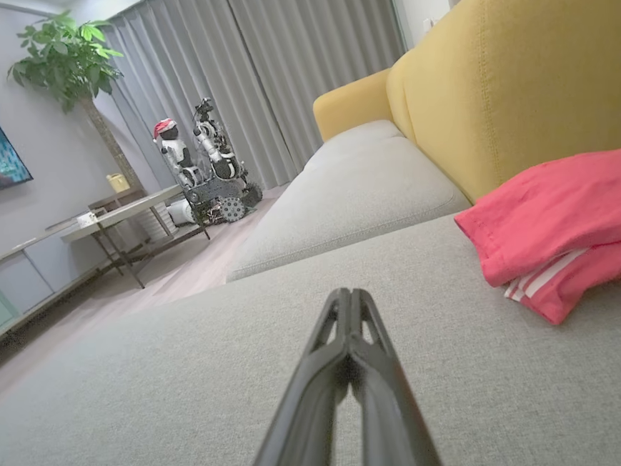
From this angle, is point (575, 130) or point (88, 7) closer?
point (575, 130)

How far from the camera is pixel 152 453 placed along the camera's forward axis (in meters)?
0.281

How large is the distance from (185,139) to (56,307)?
83.17 inches

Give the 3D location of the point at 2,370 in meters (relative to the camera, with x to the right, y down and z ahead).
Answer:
(-1.582, 0.707, 1.851)

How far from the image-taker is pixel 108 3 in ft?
11.905

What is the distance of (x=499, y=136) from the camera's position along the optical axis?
1.884 feet

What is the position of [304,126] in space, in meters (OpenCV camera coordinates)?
(-0.054, -1.088, 3.774)

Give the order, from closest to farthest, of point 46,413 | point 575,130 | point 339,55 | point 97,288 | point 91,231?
point 46,413 → point 575,130 → point 91,231 → point 97,288 → point 339,55

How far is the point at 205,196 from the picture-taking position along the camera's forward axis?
130.02 inches

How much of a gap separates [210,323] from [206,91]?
3.800m

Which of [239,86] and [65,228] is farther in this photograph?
[239,86]

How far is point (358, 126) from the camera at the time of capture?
110.81 inches

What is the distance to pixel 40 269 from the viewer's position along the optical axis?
225.1 cm

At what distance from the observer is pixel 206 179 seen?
10.725 ft

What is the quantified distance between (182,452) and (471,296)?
10.56 inches

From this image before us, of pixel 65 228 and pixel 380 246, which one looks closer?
pixel 380 246

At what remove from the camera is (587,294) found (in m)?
0.240

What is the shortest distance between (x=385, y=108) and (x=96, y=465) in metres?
2.810

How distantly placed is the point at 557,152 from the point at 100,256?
2.874m

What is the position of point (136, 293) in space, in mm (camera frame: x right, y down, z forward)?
(-1038, 366, 2189)

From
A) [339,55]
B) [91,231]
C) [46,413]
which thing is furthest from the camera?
[339,55]

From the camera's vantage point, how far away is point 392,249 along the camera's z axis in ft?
1.456

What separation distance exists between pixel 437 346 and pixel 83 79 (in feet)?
12.297
